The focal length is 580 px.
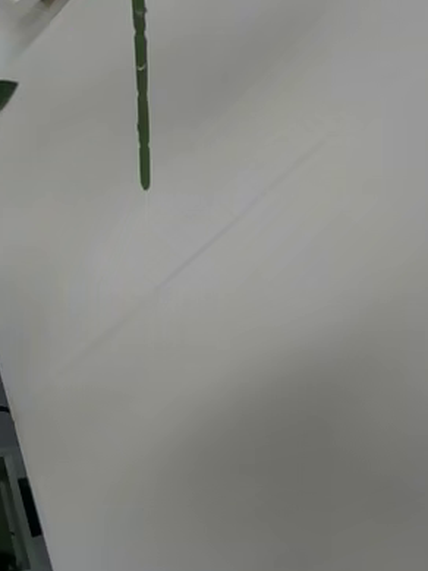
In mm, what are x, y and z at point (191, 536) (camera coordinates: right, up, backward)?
(-17, -186, -422)

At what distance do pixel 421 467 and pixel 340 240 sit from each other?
6.53 inches

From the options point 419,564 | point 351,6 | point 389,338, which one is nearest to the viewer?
point 419,564

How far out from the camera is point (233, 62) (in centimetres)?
54.1

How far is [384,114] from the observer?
0.43 meters

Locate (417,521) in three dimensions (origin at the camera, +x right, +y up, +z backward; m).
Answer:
(0.121, -0.141, -0.342)

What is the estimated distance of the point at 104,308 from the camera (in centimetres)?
54.1

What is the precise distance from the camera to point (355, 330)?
398 mm

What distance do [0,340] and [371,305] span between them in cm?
40.4

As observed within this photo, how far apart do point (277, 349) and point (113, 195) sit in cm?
25.4

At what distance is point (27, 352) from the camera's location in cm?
58.6

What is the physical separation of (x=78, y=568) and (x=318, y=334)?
0.28 metres

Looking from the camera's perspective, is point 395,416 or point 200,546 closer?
point 395,416

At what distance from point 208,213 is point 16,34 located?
0.49 m

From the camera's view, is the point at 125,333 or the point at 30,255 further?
the point at 30,255

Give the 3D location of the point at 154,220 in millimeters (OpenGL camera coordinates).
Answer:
(-55, 61, -538)

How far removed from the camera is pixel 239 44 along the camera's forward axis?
1.785ft

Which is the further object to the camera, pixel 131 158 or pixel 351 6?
pixel 131 158

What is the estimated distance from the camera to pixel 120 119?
0.61m

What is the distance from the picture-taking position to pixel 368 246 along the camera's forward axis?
411 millimetres

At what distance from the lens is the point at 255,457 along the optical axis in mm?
412

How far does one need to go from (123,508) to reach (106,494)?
0.02m

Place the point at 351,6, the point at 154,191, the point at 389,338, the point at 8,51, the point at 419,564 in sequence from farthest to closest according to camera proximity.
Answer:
the point at 8,51
the point at 154,191
the point at 351,6
the point at 389,338
the point at 419,564
